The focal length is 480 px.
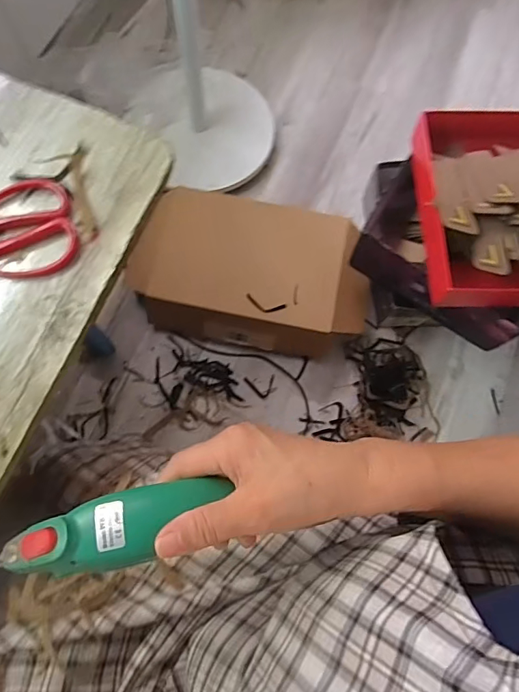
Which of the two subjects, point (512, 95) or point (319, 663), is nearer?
point (319, 663)

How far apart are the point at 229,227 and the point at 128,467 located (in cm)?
60.1

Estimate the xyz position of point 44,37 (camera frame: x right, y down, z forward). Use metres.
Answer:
(-0.516, -0.742, 1.143)

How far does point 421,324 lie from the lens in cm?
100.5

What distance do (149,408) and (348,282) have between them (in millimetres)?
460

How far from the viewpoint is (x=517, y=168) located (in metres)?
0.735

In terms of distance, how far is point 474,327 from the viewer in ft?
2.734

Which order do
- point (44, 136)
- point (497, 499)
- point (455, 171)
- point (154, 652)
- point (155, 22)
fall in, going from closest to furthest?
point (497, 499)
point (154, 652)
point (44, 136)
point (455, 171)
point (155, 22)

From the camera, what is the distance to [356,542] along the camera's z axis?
1.055ft

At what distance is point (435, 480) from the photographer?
27.6cm

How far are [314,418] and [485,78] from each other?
1.030 metres

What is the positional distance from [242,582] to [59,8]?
1.356 meters

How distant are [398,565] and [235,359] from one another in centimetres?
74.3

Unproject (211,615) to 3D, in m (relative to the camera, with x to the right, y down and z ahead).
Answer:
(-0.040, 0.225, 0.398)

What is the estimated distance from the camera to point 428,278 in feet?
2.568

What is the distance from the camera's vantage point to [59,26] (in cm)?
116.9

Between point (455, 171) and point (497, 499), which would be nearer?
point (497, 499)

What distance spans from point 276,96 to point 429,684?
1.284m

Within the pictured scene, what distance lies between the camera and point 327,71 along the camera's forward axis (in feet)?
4.147

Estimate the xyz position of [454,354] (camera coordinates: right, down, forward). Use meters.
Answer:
(0.411, 0.018, 1.003)

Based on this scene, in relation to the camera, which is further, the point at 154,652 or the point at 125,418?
the point at 125,418

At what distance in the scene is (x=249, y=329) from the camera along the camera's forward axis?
949mm

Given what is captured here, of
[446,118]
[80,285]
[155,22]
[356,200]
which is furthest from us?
[155,22]
